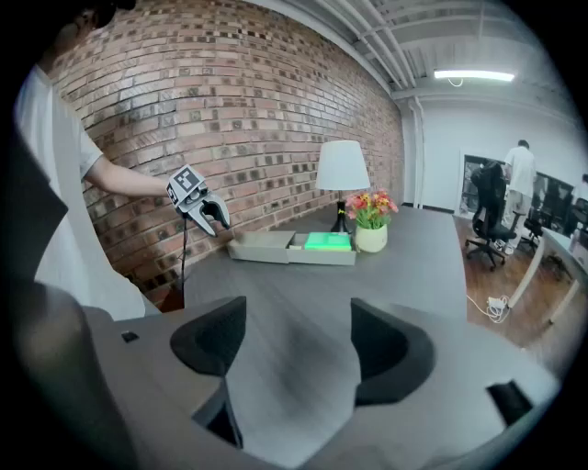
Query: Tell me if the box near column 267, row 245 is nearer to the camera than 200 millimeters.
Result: no
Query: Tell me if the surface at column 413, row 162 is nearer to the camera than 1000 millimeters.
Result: no
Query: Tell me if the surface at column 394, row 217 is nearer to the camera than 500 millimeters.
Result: no
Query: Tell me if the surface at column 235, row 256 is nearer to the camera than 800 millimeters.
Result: yes
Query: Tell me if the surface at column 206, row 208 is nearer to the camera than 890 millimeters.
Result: yes
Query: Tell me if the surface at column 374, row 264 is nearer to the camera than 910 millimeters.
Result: yes
